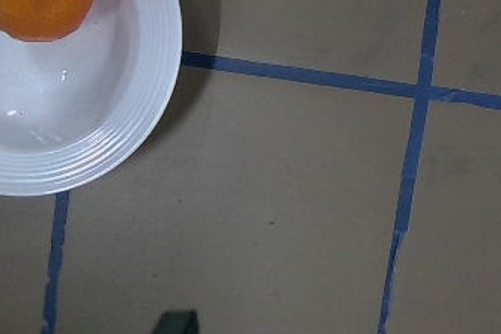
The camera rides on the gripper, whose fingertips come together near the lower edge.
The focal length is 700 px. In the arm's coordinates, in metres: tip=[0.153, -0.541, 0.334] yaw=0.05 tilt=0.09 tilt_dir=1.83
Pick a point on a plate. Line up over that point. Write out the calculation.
Plate: pixel (24, 146)
Spot straight below the gripper: (385, 142)
Offset right in the picture ≈ -0.250 m
Offset up in the picture ≈ 0.005 m
Picture right, in the arm's axes = (cos(yaw), sin(yaw)) = (cos(0.05), sin(0.05)) = (0.999, 0.050)
Picture up, in the arm's axes = (-sin(yaw), cos(yaw)) = (-0.050, 0.999)
Move = offset right × picture right + offset up × picture up = -0.250 × (0.999, 0.050) + 0.005 × (-0.050, 0.999) = (-0.250, -0.008) m
Target = tip + move = (0.153, -0.541) + (-0.250, -0.008) = (-0.097, -0.549) m
Distance to move = √((-0.250)² + (-0.008)²) = 0.250 m
Already lined up (within 0.02 m)? 0.250 ≥ 0.02, so no
